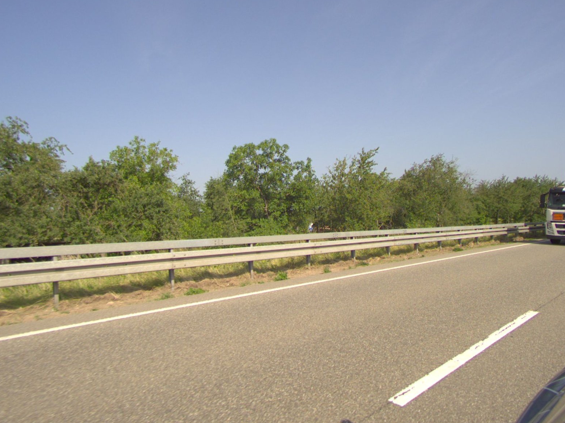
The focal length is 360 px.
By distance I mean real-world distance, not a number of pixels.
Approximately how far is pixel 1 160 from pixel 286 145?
1049 inches

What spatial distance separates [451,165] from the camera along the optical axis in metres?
53.0

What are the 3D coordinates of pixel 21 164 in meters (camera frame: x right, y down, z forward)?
(-17.82, -3.11, 23.77)

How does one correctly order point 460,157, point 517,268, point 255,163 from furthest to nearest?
point 460,157 → point 255,163 → point 517,268

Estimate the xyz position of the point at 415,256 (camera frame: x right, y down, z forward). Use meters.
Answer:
(4.67, 1.52, 12.97)

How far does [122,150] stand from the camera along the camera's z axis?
2984 centimetres

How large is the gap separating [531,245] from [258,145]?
30.3m

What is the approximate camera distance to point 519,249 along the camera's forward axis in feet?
48.8

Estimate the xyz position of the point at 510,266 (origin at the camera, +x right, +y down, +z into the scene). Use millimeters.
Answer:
(6274, 1447, 10282)

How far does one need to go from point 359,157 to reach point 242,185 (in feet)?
44.6

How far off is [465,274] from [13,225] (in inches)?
801

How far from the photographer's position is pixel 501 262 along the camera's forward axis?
10.8 m

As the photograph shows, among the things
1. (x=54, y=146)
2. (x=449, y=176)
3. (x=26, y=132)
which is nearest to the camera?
(x=26, y=132)

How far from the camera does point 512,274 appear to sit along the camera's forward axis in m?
8.87

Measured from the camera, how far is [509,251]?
1394cm

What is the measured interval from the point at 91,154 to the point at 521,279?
23.9 m

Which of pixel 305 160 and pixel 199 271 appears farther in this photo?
pixel 305 160

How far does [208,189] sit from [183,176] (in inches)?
148

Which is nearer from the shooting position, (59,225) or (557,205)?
(557,205)

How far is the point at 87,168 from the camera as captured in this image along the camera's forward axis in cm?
2257

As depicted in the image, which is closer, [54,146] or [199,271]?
[199,271]

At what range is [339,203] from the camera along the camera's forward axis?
37.5m

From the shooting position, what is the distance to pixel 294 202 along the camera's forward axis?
4150cm
